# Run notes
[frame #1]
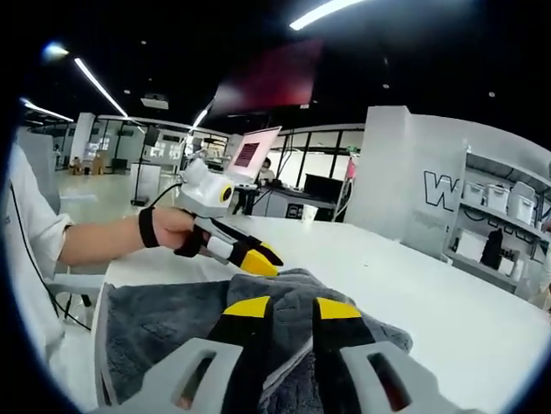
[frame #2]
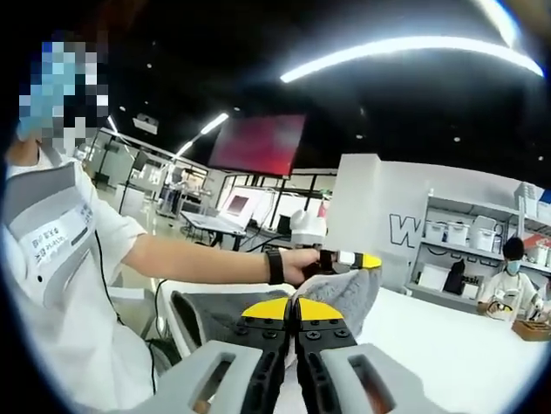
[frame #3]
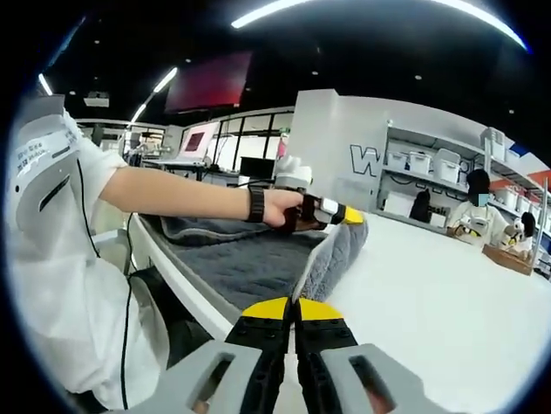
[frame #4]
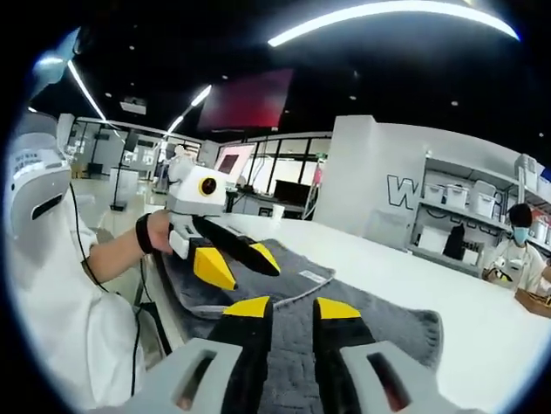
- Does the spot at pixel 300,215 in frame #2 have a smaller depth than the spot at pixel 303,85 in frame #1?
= yes
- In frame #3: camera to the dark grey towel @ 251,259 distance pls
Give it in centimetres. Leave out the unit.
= 24
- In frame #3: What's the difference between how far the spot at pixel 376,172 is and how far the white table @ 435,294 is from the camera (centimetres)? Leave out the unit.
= 236
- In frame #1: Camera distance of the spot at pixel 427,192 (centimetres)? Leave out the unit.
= 191
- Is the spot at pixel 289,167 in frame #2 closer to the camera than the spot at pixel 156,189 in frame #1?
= yes
